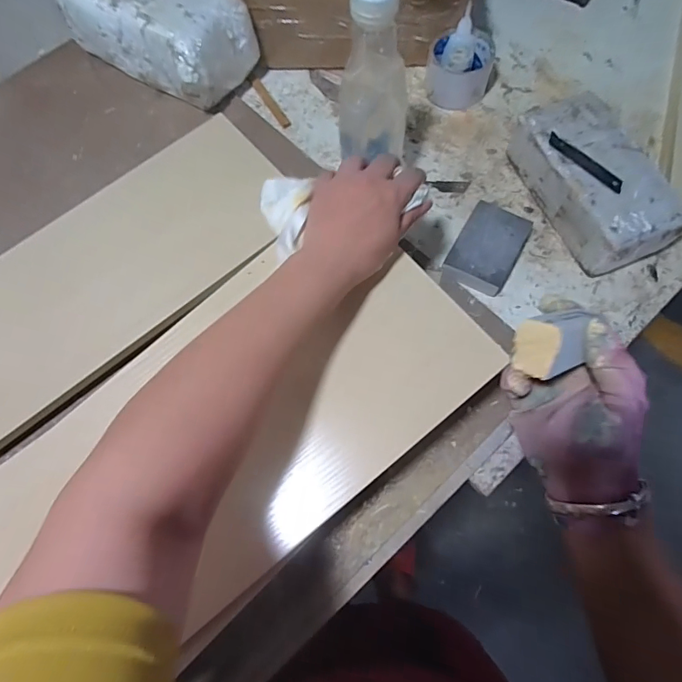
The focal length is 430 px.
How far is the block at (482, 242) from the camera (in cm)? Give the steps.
Opposite edges: (506, 210), (467, 286)
Real span ≈ 10.2 cm
Apparent span = √((506 - 467)² + (286 - 210)²) = 85 px
Depth = focal length × real span / apparent span = 430 × 10.2 / 85 = 51.6 cm
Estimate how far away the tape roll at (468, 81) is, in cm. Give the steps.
Opposite edges: (451, 33), (451, 110)
Real span ≈ 10.6 cm
Apparent span = 110 - 33 = 77 px
Depth = focal length × real span / apparent span = 430 × 10.6 / 77 = 59.2 cm
